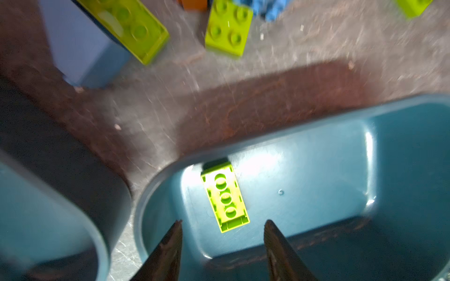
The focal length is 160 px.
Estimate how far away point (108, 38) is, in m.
0.11
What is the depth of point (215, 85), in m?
0.15
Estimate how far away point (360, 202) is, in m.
0.19
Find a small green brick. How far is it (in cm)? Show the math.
Position in the image: (230, 16)
Opposite edges: (208, 22), (248, 32)
Span in pixels = √((248 − 208)² + (32 − 22)²) = 41 px
Real span ≈ 3.2 cm
Distance = focal length × real span / span in pixels = 160 × 3.2 / 41 = 12.5 cm
